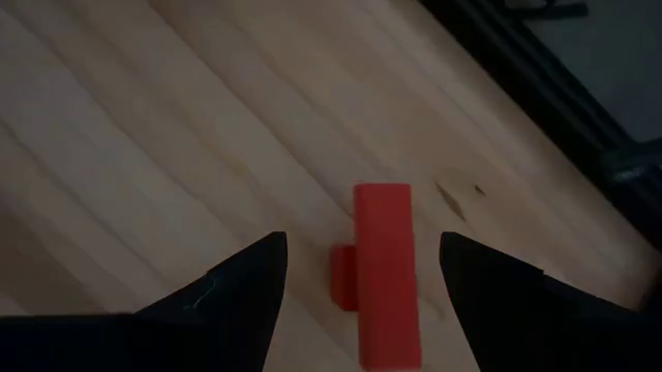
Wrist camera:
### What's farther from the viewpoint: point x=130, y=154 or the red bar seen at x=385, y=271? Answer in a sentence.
Of point x=130, y=154 and the red bar seen at x=385, y=271, the more distant from the viewpoint is point x=130, y=154.

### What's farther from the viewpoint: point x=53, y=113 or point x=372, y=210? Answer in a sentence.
Of point x=53, y=113 and point x=372, y=210, the more distant from the viewpoint is point x=53, y=113.

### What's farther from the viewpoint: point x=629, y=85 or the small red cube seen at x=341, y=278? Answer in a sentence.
Of point x=629, y=85 and the small red cube seen at x=341, y=278, the more distant from the viewpoint is point x=629, y=85.

